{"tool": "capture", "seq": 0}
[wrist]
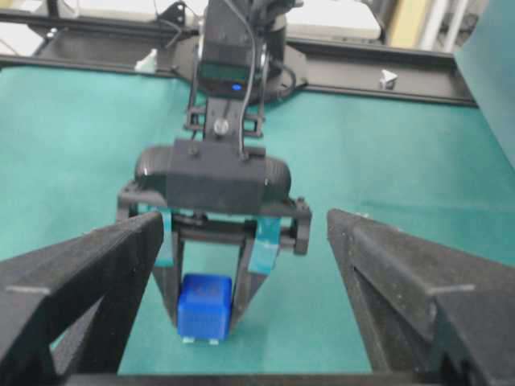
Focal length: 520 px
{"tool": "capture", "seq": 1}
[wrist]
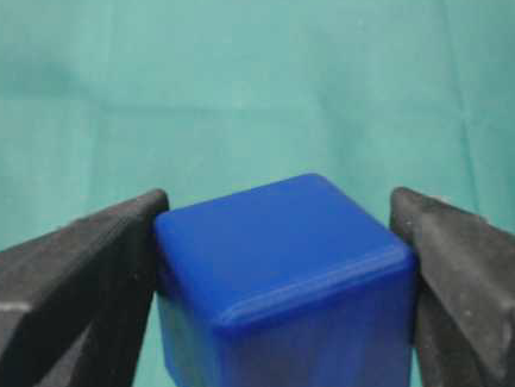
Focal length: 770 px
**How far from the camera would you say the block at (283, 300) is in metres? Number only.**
0.123

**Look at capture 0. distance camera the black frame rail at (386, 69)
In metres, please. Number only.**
0.827

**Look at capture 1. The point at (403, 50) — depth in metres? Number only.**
0.501

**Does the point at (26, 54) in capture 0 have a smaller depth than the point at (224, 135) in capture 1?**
no

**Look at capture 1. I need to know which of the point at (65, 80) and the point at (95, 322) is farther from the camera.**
point at (65, 80)

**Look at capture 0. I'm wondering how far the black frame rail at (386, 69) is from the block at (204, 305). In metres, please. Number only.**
0.599

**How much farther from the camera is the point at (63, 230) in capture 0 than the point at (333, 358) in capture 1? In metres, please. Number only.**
0.349

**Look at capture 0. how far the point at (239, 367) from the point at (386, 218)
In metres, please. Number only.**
0.250

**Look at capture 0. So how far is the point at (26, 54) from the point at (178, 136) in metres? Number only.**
0.293

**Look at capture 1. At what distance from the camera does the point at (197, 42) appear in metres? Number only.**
0.494

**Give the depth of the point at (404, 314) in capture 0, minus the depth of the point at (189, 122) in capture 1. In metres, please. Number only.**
-0.368

